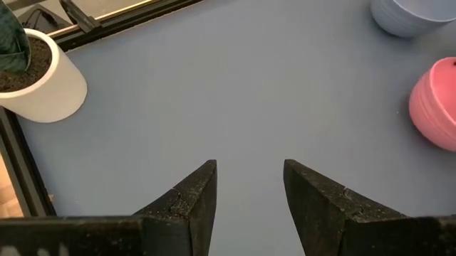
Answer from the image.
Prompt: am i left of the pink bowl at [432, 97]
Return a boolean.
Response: True

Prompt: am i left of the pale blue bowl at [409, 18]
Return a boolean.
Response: True

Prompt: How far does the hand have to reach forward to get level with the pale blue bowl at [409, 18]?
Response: 32.1 cm.

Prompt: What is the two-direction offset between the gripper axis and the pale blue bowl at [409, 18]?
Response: 28.4 cm to the right; 10.0 cm up.

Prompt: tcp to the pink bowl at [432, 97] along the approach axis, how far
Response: 20.6 cm.

